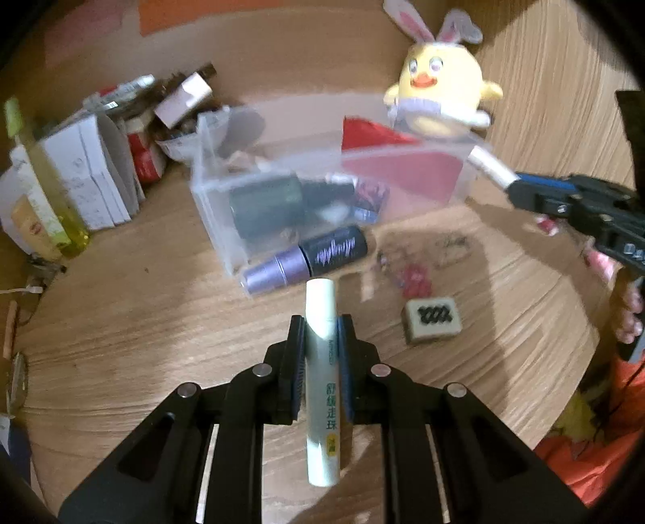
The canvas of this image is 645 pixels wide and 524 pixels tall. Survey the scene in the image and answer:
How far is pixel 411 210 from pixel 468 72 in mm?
271

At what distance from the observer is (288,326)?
153 millimetres

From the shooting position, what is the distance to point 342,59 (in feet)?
1.01

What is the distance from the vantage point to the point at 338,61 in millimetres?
309

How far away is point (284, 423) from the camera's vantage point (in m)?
0.07

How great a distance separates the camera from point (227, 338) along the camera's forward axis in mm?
145

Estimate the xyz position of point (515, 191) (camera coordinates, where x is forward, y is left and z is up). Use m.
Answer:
(0.117, -0.122, 0.044)

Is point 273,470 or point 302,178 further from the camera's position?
point 302,178

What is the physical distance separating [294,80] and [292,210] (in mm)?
297

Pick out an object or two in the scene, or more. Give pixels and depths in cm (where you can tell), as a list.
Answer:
- bin (210, 194): 12.1 cm
- pale green tube (323, 387): 10.5 cm
- pink keychain (415, 282): 17.1 cm
- yellow bottle (53, 190)

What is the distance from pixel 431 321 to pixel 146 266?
22.9cm

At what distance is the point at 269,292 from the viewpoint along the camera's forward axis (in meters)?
0.17

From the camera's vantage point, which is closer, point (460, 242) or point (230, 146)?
point (460, 242)

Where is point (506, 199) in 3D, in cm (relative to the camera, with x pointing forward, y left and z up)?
(25.6, -24.4, 8.1)

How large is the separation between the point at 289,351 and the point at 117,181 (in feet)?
0.83

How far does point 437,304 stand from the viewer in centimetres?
14.4

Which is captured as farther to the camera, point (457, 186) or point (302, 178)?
point (457, 186)

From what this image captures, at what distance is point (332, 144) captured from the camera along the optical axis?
300 millimetres
